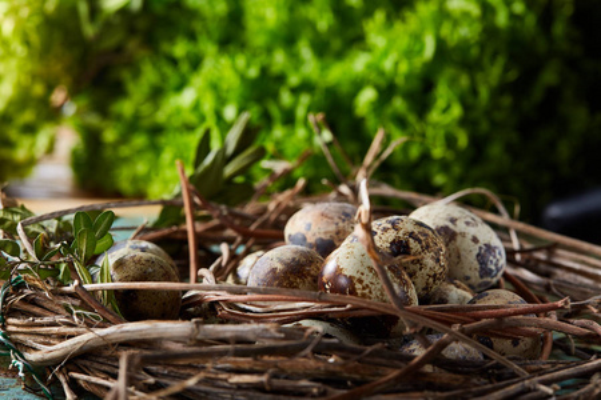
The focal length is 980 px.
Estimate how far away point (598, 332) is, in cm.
28.4
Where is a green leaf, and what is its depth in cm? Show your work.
Pixel: (210, 174)
Edge pixels: (201, 192), (222, 148)
Apparent span = √((222 − 201)² + (192 − 148)²) = 49 px
Physical span ≈ 2.1 cm
Depth = focal length × physical span / apparent span = 980 × 2.1 / 49 = 42.0 cm
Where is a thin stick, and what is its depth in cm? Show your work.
Pixel: (188, 222)
Edge pixels: (180, 160), (195, 282)
Apparent span = √((195 − 180)² + (282 − 160)²) = 123 px
Physical span ≈ 4.3 cm
Depth = focal length × physical span / apparent span = 980 × 4.3 / 123 = 34.3 cm
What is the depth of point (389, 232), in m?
0.299
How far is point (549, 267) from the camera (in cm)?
39.3
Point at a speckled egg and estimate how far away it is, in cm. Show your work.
Pixel: (412, 246)
Edge pixels: (378, 219), (444, 279)
Apparent span = √((444 − 378)² + (279 − 219)²) = 89 px
Physical span ≈ 2.7 cm
Depth = focal length × physical span / apparent span = 980 × 2.7 / 89 = 29.7 cm
